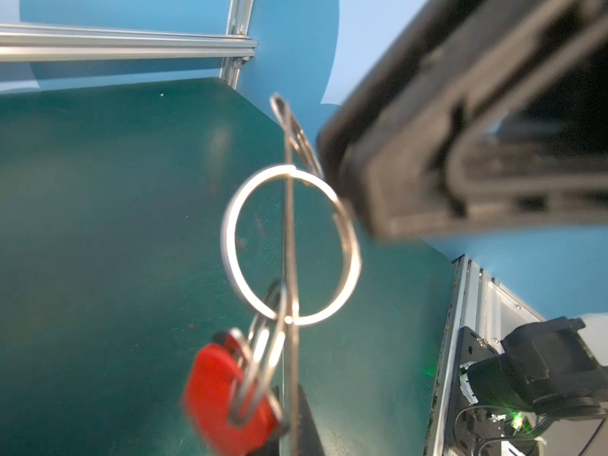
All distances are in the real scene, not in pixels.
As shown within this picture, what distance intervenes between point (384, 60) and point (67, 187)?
383 mm

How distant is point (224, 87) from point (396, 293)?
577 millimetres

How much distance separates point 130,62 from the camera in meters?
0.460

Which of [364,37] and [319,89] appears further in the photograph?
[319,89]

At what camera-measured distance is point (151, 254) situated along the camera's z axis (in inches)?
11.34

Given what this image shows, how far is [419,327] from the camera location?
416mm

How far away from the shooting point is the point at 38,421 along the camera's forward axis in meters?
0.164

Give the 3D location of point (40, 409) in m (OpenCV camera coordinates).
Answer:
(-0.207, 0.132, 0.169)

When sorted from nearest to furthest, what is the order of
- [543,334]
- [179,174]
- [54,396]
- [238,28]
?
1. [54,396]
2. [543,334]
3. [179,174]
4. [238,28]

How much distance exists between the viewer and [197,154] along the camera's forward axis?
438 millimetres

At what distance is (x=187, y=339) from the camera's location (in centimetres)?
24.8

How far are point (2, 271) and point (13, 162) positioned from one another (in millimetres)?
146

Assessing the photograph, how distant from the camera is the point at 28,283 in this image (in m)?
0.216

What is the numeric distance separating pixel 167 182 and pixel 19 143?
0.175m

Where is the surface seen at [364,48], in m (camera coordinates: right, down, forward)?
(0.114, -0.323, 0.543)

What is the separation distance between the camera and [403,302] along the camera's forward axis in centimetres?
43.5

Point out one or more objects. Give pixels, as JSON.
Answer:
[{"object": "keyring", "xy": [288, 236]}, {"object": "large wire ring", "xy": [227, 240]}, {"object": "keys", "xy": [222, 390]}]

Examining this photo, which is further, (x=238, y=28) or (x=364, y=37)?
(x=238, y=28)
